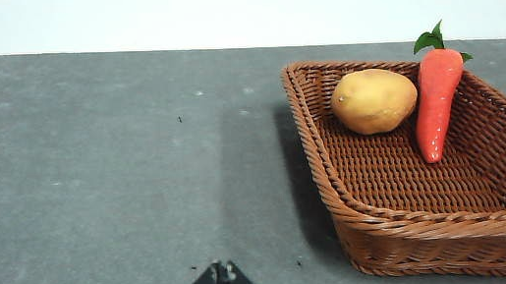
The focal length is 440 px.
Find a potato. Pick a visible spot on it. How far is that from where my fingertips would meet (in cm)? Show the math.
Where the fingertips would meet: at (222, 276), depth: about 13.3 cm
Potato: at (370, 99), depth: about 41.9 cm
Ahead = object depth - fingertip depth = 41.9 - 13.3 = 28.6 cm
Right of the fingertips: about 13.9 cm
Down from the fingertips: about -10.8 cm
Straight-line distance = sqrt(ahead^2 + right^2 + down^2) = sqrt(28.6^2 + 13.9^2 + (-10.8)^2) = 33.6 cm
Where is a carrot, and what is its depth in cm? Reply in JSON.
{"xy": [441, 70], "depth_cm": 44.1}
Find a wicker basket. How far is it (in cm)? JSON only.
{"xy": [410, 215], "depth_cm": 25.9}
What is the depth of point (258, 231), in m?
0.34
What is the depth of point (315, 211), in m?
0.36
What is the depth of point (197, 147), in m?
0.45
